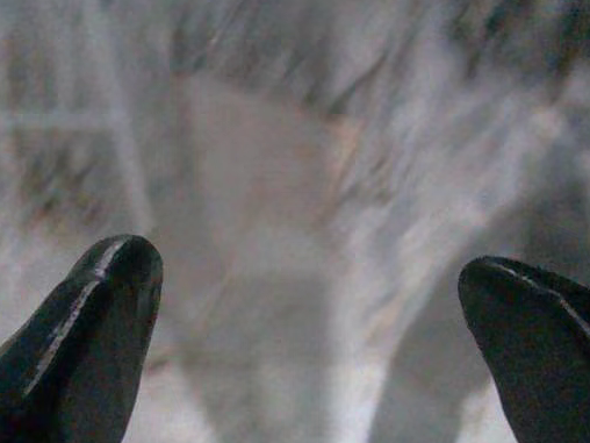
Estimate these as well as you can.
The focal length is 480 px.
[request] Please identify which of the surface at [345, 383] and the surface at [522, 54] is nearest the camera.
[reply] The surface at [345, 383]
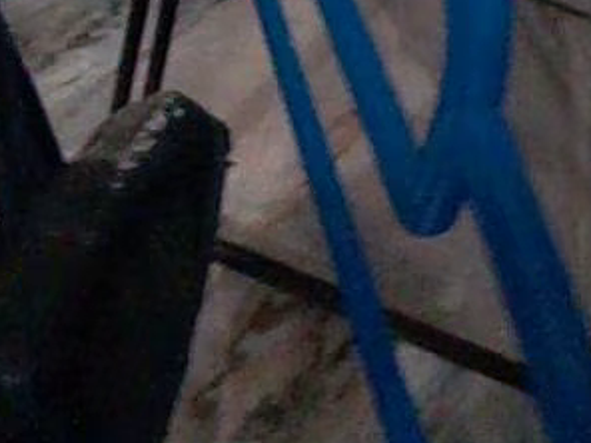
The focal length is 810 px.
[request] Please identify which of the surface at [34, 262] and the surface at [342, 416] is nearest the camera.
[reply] The surface at [34, 262]
